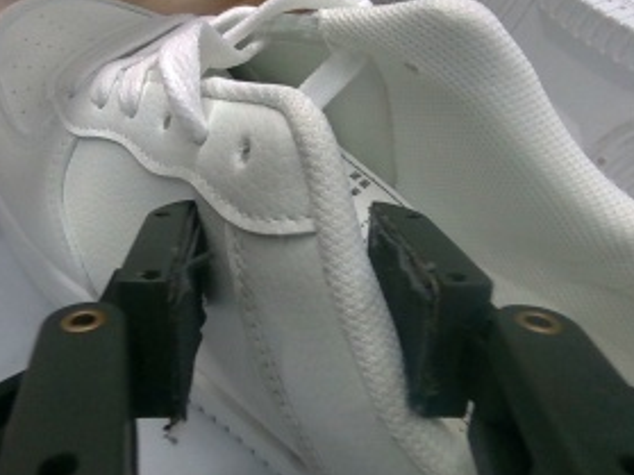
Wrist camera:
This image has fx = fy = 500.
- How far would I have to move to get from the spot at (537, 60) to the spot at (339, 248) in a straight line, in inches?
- The distance is about 5.3 inches.
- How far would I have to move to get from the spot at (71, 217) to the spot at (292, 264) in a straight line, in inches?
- The distance is about 3.3 inches.
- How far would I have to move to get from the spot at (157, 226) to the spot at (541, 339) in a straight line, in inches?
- The distance is about 2.7 inches.
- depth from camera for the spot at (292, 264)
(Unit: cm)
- Around 9.3 centimeters.
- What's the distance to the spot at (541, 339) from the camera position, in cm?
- Around 7.3 centimeters.
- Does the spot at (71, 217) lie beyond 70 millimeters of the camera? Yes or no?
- yes
